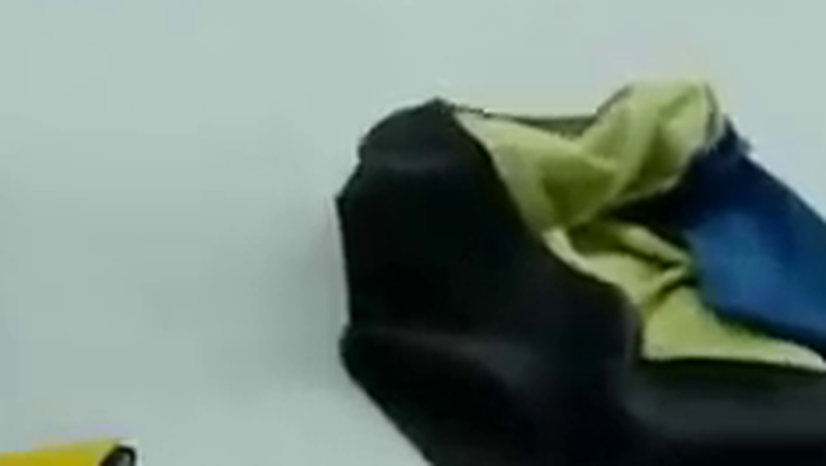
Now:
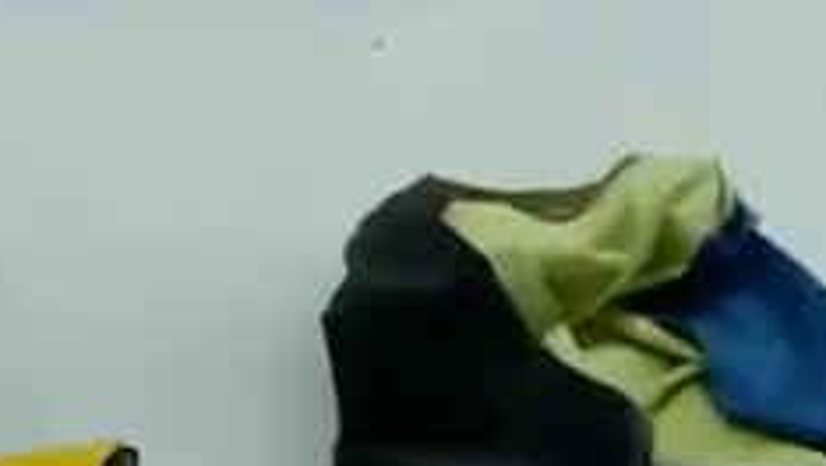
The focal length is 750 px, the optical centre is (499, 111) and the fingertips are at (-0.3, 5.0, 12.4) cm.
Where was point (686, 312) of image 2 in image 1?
[678, 222]
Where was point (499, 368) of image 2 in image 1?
[501, 260]
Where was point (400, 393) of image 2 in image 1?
[407, 275]
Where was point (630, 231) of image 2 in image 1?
[623, 141]
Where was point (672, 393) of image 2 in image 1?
[664, 293]
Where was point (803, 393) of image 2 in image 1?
[789, 298]
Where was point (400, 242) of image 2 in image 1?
[410, 139]
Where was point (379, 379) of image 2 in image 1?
[388, 261]
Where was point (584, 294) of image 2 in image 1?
[580, 200]
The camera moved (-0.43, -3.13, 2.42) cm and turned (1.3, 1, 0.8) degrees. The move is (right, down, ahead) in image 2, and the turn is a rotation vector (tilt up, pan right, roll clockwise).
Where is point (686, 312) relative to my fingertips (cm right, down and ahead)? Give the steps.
Same point in image 1: (678, 222)
Lens distortion: too large to triangulate
Depth: about 33.2 cm
Right of the camera: about 8.7 cm
Down from the camera: about 9.3 cm
Offset = (right, down, depth) - fingertips = (8.7, 9.3, 33.2) - (-0.3, 5.0, 12.4) = (9.0, 4.3, 20.8) cm
Between the fingers? no
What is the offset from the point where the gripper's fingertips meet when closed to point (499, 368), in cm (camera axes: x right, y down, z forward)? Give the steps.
Same point in image 1: (501, 260)
Lens distortion: too large to triangulate
Depth: about 26.9 cm
Right of the camera: about 0.0 cm
Down from the camera: about 9.6 cm
Offset = (right, down, depth) - fingertips = (0.0, 9.6, 26.9) - (-0.3, 5.0, 12.4) = (0.3, 4.6, 14.5) cm
Between the fingers? no
